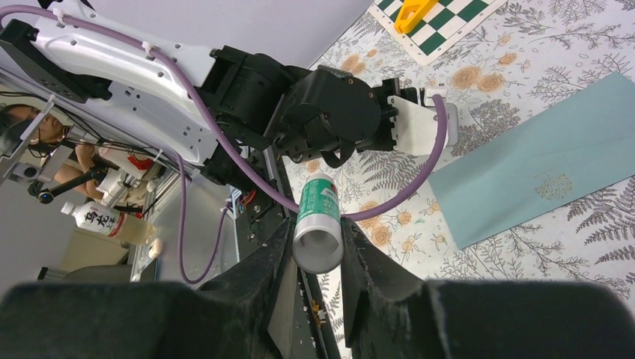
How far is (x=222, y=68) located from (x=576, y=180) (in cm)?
36.0

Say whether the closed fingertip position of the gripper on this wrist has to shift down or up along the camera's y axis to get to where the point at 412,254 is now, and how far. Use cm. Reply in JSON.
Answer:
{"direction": "down", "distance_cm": 6.8}

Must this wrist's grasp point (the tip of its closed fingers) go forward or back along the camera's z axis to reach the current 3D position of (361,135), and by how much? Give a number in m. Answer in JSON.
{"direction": "forward", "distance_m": 0.124}

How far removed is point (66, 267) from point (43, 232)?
0.27 metres

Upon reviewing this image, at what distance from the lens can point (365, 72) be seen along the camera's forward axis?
2.049ft

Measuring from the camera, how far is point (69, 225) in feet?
7.10

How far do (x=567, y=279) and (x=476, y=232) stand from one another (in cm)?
8.9

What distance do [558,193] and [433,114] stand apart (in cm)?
15.2

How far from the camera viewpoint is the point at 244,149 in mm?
755

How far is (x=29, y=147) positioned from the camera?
0.84 meters

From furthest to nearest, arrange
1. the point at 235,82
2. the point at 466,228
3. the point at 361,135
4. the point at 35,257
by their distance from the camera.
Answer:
the point at 35,257 → the point at 466,228 → the point at 235,82 → the point at 361,135

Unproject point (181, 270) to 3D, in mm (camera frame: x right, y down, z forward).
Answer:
(-310, 195, 719)

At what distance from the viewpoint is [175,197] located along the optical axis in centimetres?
97.3

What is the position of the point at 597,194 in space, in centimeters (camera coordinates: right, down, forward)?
(25.6, 1.0, 29.5)

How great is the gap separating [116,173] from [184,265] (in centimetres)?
88.6

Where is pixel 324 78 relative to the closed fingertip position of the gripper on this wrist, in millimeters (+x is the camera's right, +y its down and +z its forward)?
(4, -103, 110)

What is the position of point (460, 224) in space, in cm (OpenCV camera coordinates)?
(15.8, 4.6, 36.6)

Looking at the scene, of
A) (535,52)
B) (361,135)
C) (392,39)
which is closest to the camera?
(361,135)

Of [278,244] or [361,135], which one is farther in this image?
[361,135]

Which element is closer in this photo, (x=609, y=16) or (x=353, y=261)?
(x=353, y=261)

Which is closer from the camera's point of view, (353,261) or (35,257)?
(353,261)

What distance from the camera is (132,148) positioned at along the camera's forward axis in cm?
88.5

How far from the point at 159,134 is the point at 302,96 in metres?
0.33

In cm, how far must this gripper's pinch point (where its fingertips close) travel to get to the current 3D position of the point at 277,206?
46.6

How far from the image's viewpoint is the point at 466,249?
1.147 feet

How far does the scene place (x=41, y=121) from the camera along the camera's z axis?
0.71m

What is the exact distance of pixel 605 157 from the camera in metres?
0.30
